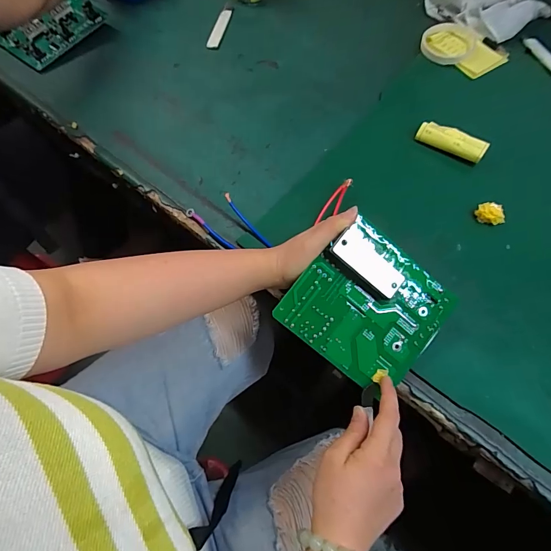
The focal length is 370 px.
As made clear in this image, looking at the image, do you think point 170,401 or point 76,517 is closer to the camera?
point 76,517

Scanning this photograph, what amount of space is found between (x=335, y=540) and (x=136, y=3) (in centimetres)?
92.9

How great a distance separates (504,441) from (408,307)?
0.538 ft

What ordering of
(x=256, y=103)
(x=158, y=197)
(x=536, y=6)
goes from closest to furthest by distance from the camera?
1. (x=158, y=197)
2. (x=256, y=103)
3. (x=536, y=6)

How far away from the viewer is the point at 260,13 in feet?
2.370

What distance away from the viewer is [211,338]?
0.477m

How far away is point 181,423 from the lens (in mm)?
486

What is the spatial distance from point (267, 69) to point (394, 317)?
0.498 metres

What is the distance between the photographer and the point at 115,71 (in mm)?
641

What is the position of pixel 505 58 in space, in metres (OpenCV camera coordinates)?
(0.400, -0.378, 0.643)

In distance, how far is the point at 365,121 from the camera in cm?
57.8

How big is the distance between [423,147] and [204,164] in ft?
1.066

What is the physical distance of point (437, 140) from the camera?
53.8 cm

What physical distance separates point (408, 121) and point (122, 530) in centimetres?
60.3

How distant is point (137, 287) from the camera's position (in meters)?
0.352

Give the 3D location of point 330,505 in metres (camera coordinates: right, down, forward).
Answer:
(0.047, 0.196, 0.315)

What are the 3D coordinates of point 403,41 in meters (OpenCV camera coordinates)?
(0.231, -0.422, 0.666)

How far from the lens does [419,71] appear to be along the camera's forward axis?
62.9 centimetres

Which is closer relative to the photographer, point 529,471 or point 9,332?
point 9,332

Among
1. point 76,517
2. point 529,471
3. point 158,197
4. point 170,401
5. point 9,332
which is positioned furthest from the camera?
point 158,197

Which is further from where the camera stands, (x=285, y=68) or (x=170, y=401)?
(x=285, y=68)

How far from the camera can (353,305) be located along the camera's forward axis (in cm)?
38.4

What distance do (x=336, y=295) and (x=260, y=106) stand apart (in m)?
0.378
